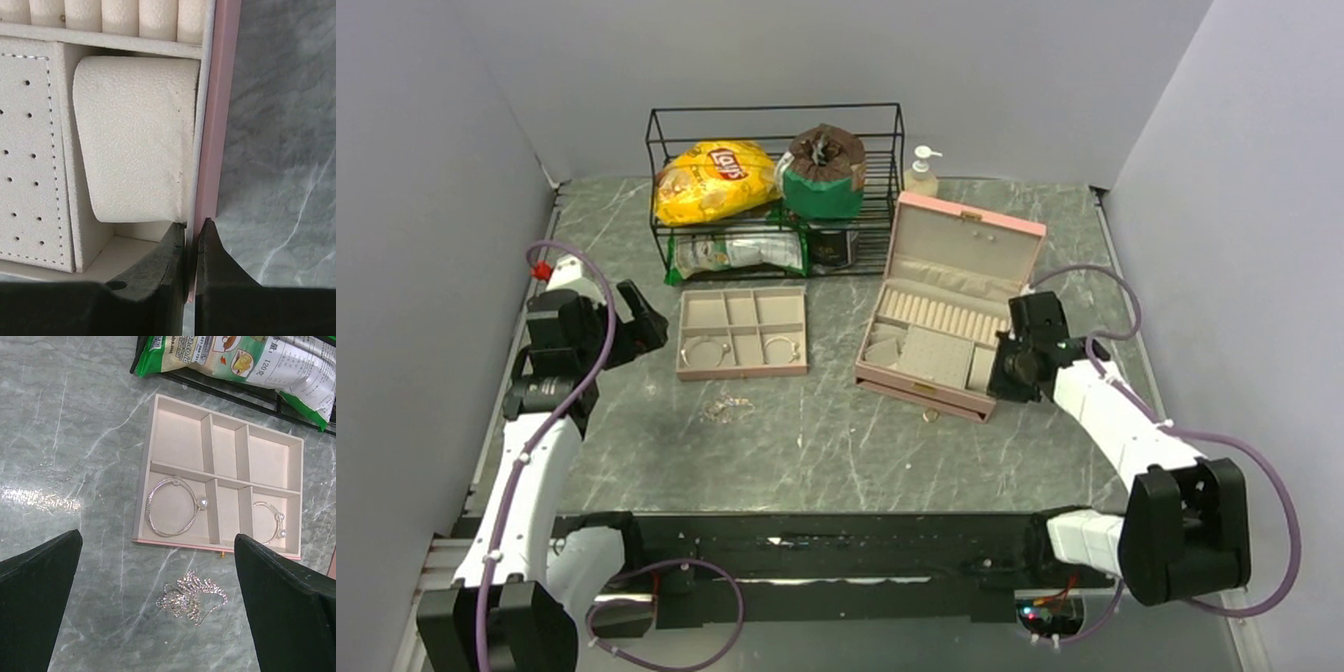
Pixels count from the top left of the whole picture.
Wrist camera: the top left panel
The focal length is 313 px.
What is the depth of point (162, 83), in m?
0.121
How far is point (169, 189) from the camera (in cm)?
13.5
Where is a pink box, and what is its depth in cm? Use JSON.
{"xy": [210, 119], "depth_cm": 11.2}
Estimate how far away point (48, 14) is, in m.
0.122
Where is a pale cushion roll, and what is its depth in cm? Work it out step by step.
Position in the image: (139, 135)
Edge pixels: (135, 58), (135, 222)
Span in pixels = 222 - 58 = 164 px
Physical span ≈ 7.1 cm
Depth = focal length * physical span / span in pixels = 313 * 7.1 / 164 = 13.6 cm
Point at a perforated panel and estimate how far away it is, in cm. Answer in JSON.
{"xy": [0, 151], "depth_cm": 14.1}
